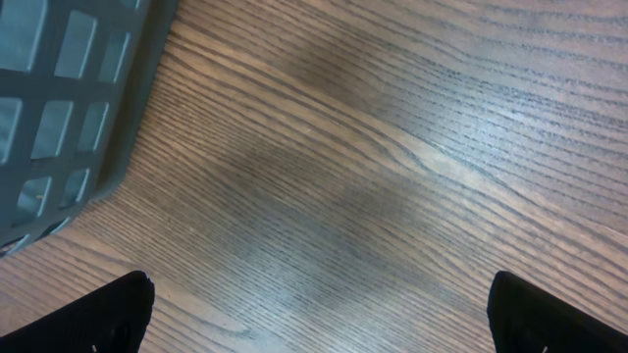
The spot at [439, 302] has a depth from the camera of 0.19 meters.
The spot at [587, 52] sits 0.16 meters from the camera.
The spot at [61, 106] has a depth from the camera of 0.13 meters.
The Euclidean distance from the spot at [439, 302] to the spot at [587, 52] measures 0.16 meters.
